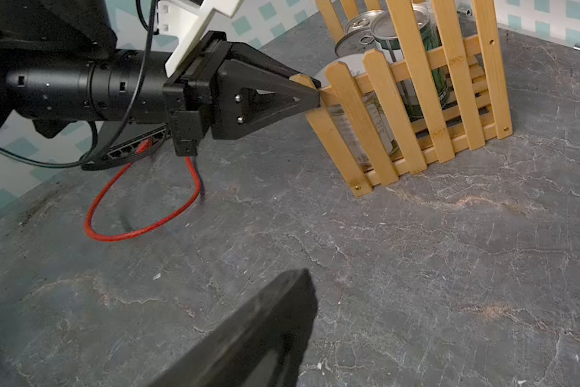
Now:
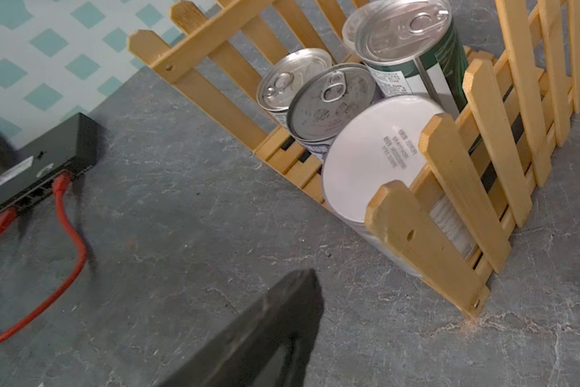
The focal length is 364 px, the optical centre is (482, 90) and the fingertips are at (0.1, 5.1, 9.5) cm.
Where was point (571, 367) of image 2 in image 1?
[566, 362]
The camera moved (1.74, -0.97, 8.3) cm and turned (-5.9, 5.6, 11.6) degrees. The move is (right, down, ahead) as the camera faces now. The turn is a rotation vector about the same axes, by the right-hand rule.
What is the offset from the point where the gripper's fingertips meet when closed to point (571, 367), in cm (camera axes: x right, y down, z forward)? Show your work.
Match in image 1: (566, 362)
Lens distortion: small
Without the rotation = (566, 362) rotated by (5.9, -5.6, -11.6) degrees = (570, 286)
Disparity in y = 286 - 367 = -81 px
Pixels from centre = 286 - 90 = 196 px
Depth = (focal length * move down - pixels from centre * move ahead) / disparity = (364 * (-0.97) - 196 * 8.3) / (-81) = (-353.08 - 1626.8) / (-81) = -1979.88 / (-81) = 24.4 cm
Right of the camera ~ 5.9 cm
Down from the camera ~ 17.3 cm
Offset = (right, down, depth) - fingertips = (5.9, 17.3, 24.4) - (0.1, 5.1, 9.5) = (5.8, 12.2, 14.9) cm
If I closed now, would that point be between the fingertips? no
